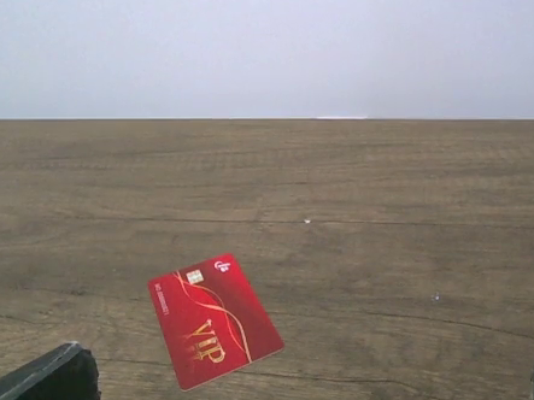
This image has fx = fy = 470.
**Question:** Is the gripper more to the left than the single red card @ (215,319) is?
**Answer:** no

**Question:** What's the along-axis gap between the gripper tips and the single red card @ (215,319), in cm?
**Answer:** ~13 centimetres

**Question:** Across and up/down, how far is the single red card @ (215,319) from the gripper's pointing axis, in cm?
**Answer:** left by 5 centimetres; down by 9 centimetres

